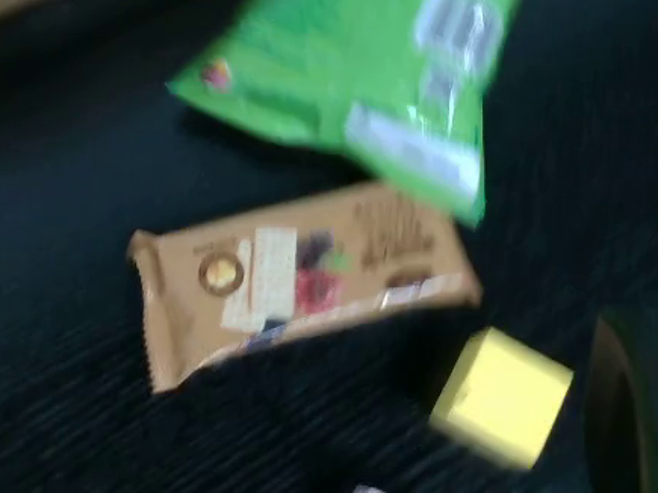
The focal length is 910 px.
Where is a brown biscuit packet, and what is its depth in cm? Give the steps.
Pixel: (329, 262)
Endpoints: (145, 313), (452, 228)
Span in the image = √((452 - 145)² + (313 - 228)²) = 319 px
Actual span ≈ 12.9 cm
Distance = focal length · actual span / span in the image = 910 · 12.9 / 319 = 36.8 cm
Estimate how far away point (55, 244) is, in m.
0.382
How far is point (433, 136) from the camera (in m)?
0.376
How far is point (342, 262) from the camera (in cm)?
36.6
